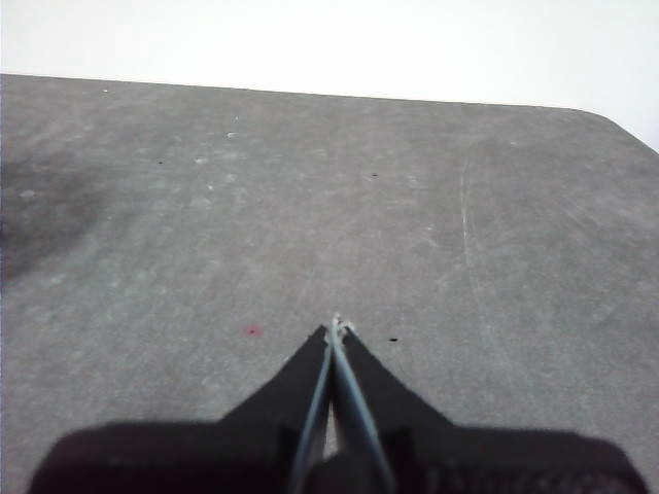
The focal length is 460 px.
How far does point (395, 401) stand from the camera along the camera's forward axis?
87 mm

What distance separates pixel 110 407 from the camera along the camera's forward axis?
0.243 metres

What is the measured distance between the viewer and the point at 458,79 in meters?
0.717

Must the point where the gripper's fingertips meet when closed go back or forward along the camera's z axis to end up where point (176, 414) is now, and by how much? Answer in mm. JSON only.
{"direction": "forward", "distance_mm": 108}

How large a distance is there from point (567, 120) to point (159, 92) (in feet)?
2.026

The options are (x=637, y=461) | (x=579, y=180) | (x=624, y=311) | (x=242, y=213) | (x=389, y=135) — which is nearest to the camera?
(x=637, y=461)

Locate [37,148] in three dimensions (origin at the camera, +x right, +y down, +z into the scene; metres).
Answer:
(-0.321, -0.104, 0.499)

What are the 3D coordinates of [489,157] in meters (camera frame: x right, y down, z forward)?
(0.183, -0.106, 0.562)

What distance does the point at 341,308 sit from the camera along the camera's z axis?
1.047 ft

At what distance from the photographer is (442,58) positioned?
2.297 feet

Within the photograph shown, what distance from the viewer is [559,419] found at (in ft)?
0.838

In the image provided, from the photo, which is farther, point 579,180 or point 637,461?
point 579,180

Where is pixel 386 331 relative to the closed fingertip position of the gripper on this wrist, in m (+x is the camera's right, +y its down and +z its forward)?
(0.032, 0.031, 0.169)

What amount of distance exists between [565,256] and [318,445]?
0.345 metres

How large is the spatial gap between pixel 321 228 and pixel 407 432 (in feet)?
1.128

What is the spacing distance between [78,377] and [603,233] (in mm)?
432

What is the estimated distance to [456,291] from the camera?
343 millimetres

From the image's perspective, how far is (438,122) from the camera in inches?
26.15

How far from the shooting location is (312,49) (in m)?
0.697

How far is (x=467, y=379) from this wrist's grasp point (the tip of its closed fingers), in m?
0.169

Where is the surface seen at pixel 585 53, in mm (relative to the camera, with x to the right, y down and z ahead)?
(367, -286, 690)

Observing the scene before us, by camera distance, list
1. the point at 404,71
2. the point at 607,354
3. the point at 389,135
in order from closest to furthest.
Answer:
the point at 607,354 < the point at 389,135 < the point at 404,71

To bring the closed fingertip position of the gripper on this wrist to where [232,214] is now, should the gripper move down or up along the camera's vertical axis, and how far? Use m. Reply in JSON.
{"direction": "up", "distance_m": 0.053}

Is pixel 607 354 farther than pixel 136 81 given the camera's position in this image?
No

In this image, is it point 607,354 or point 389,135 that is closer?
point 607,354

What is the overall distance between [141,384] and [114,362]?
25 mm

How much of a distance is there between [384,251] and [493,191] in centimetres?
17.4
